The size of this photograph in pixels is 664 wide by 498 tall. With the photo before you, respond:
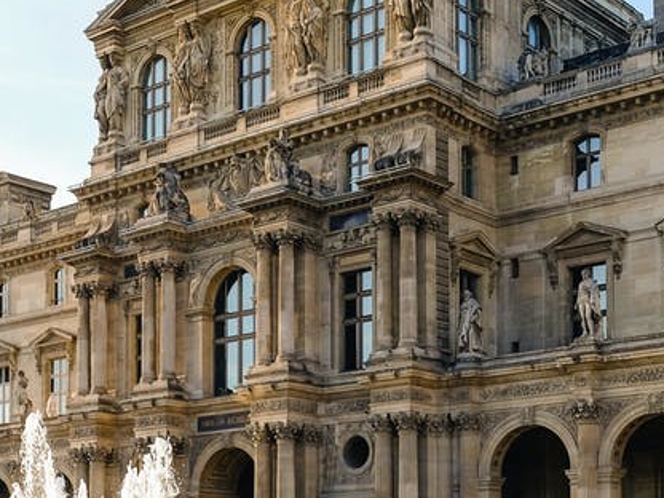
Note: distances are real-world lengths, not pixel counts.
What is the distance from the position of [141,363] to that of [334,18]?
12.3 metres

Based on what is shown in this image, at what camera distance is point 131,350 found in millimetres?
53280

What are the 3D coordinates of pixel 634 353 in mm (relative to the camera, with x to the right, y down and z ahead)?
(7448, 2589, 41915)

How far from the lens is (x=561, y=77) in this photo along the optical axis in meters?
48.5

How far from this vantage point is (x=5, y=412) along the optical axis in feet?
216

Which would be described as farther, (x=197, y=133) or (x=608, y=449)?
(x=197, y=133)

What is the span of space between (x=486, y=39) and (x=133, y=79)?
12.6 metres

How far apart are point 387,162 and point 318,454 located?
27.8 feet

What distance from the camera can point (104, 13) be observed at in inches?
2205

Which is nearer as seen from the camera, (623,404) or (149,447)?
(623,404)

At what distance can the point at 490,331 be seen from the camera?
158 ft

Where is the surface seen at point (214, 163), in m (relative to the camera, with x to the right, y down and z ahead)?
(-3.61, -2.62, 51.61)

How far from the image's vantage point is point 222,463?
167ft

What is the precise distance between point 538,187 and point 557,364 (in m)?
7.02

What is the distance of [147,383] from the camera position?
51.4 metres

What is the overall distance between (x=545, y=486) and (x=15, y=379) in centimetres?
2548

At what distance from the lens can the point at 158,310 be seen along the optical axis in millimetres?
51843

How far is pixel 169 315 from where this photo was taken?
5130 cm

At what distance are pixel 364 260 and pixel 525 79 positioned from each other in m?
7.51

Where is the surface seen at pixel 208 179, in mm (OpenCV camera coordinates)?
(-3835, -2147, 51990)

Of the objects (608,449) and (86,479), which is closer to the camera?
(608,449)
